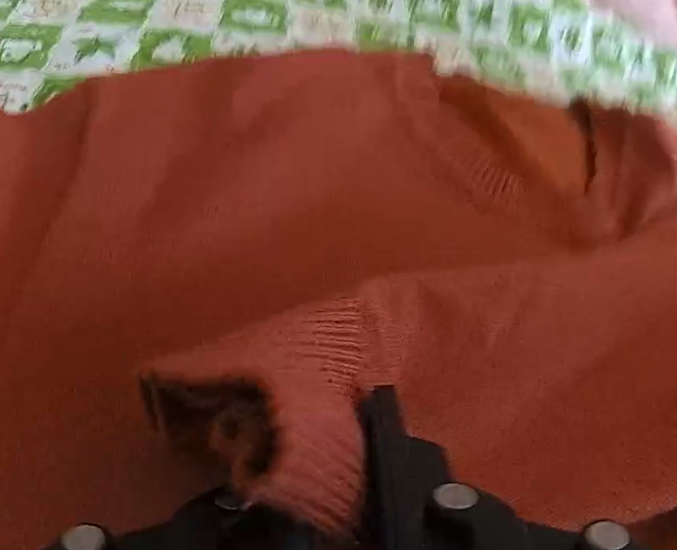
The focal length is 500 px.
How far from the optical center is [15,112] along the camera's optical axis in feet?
0.620

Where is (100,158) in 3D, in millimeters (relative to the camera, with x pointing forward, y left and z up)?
(167, 88, 43)

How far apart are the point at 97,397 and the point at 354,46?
239 mm

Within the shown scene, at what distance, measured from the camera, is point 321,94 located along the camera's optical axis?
224mm

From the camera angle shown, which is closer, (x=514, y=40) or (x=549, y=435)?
(x=549, y=435)

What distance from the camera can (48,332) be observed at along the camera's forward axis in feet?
0.422

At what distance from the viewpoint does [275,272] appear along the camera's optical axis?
16.3 cm

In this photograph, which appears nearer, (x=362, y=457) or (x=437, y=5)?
(x=362, y=457)

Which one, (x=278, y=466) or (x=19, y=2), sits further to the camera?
(x=19, y=2)

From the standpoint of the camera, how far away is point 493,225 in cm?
22.0

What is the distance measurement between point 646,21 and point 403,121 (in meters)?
0.343

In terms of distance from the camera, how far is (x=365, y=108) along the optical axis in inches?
9.05

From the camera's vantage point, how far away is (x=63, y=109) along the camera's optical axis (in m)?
0.179

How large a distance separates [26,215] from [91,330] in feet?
0.186

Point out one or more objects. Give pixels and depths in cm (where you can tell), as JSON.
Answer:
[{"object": "ribbed sleeve cuff", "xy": [325, 359]}, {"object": "orange knit sweater", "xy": [24, 254], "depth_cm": 14.2}]

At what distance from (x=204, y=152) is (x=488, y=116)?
0.151 meters

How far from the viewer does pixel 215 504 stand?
0.264ft

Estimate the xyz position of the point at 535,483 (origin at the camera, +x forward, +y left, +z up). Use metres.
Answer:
(0.134, -0.059, -0.063)
